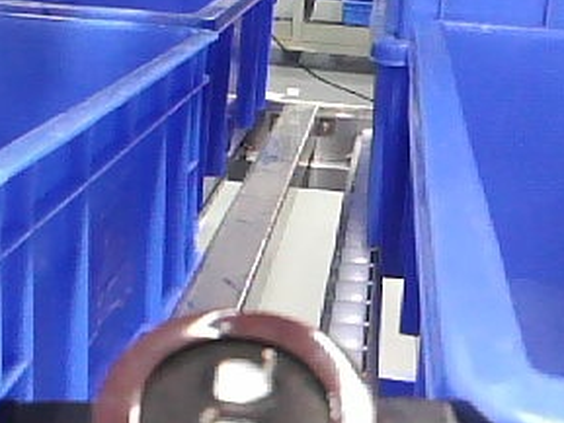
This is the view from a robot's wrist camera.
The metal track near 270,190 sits 33.0 in from the camera.
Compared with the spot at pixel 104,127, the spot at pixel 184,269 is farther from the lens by 7.9 in.
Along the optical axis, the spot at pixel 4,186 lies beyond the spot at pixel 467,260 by 2.2 in.
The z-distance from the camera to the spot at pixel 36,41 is 25.3 in.
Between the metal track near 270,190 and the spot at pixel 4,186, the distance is 21.1 in.
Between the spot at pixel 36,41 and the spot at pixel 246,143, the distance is 13.8 in.
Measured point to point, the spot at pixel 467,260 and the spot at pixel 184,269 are 14.9 in apart.
